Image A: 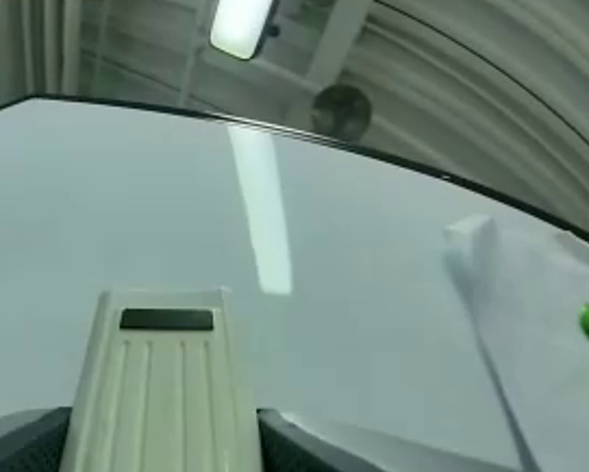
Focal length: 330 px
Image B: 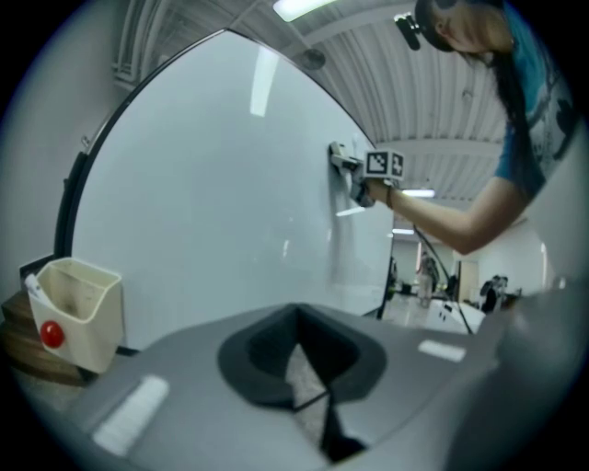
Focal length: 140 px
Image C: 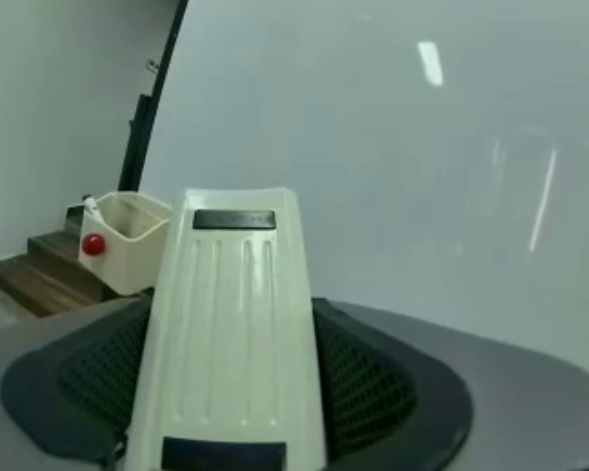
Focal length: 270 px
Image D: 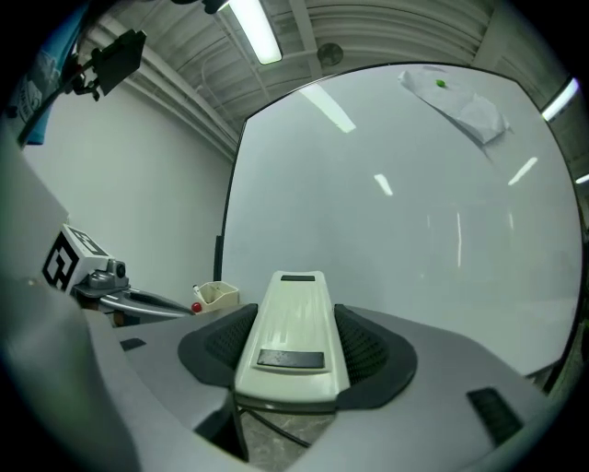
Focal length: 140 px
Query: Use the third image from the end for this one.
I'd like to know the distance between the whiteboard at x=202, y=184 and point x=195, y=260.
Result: 13 cm.
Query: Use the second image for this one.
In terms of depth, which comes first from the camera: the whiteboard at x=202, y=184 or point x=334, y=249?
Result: The whiteboard at x=202, y=184.
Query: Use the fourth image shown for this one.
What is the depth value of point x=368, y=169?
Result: 25 cm.
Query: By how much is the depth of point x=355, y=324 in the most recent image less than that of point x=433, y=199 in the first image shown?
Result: 24 cm.
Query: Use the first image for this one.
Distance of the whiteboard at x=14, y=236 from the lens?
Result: 16 cm.
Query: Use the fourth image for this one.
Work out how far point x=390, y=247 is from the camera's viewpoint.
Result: 22 cm.
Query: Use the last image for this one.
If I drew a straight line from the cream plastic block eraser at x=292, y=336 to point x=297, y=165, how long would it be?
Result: 37 cm.
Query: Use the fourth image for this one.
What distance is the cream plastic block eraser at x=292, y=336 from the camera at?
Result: 7 cm.
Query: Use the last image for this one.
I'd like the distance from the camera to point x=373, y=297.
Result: 22 cm.
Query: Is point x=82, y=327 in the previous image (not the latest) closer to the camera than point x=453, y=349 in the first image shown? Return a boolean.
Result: True
